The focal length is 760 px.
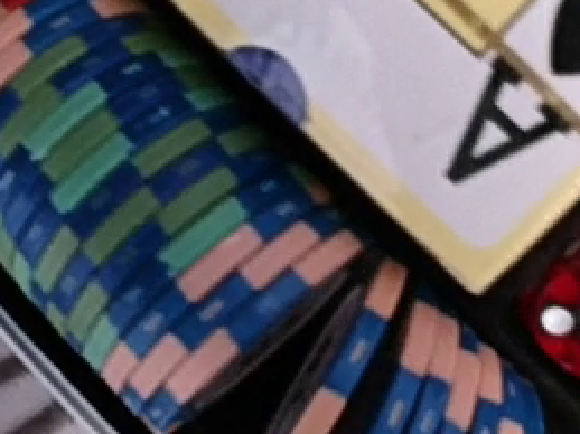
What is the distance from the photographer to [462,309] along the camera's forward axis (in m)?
0.10

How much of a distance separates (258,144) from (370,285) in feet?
0.07

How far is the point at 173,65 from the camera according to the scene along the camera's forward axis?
3.68 inches

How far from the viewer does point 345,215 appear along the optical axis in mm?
93

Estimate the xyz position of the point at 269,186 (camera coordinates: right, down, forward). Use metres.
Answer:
(-0.002, -0.004, 0.090)

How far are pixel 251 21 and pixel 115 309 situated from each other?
0.119 ft

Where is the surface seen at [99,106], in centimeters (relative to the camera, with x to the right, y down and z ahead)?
(-2.3, -1.3, 8.8)

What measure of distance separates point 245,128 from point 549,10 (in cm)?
3.9

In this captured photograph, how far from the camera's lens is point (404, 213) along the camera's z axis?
0.08 m

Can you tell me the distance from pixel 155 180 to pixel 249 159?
0.038 ft

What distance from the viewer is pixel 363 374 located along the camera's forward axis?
85 mm

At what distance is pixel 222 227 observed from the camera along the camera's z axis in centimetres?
8.7

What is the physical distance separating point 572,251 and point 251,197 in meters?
0.04

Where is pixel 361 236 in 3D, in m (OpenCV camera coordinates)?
(0.009, 0.002, 0.091)

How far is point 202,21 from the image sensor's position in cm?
8.6

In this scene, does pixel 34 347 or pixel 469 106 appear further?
pixel 34 347

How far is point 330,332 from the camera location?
0.295ft

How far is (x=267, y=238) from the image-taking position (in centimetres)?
8.7

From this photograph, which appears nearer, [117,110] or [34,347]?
[117,110]
